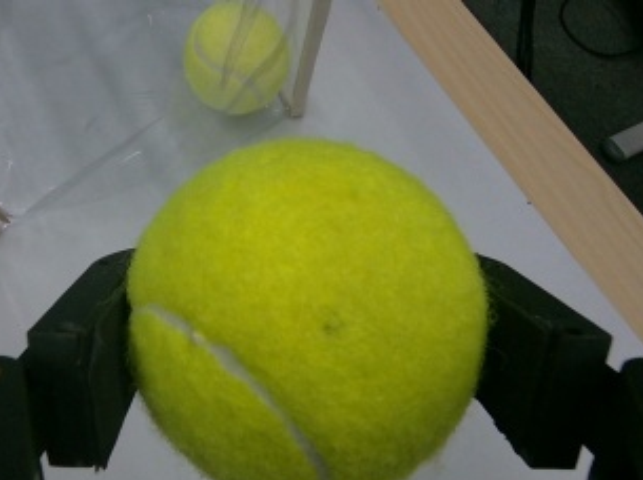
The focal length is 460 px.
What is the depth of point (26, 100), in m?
0.315
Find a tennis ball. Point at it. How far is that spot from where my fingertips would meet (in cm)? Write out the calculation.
Where the fingertips would meet: at (292, 278), depth ≈ 11.2 cm
Tennis ball: at (304, 281), depth ≈ 6.6 cm
Ahead = object depth - fingertip depth = 6.6 - 11.2 = -4.6 cm
Right of the fingertips ≈ -0.2 cm
Down from the fingertips ≈ -0.2 cm
Total distance = √(ahead² + right² + down²) = √((-4.6)² + (-0.2)² + (-0.2)²) = 4.6 cm
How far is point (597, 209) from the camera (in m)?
0.355
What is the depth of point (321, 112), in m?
0.336
